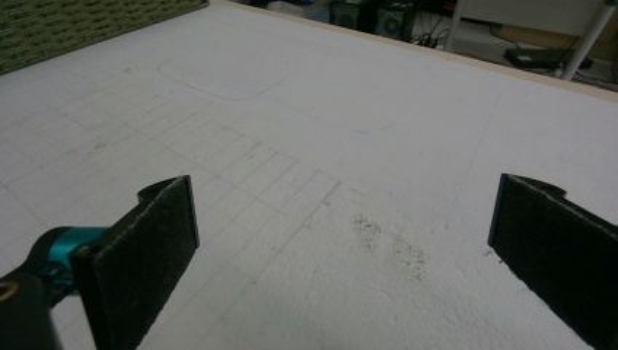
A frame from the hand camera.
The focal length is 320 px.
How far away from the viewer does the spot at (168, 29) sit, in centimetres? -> about 45.9cm
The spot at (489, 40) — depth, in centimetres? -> about 219.3cm
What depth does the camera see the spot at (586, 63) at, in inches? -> about 74.1in
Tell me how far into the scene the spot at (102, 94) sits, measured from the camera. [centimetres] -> about 32.3cm
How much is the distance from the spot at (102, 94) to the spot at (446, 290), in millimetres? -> about 355mm
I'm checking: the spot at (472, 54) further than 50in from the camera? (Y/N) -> Y
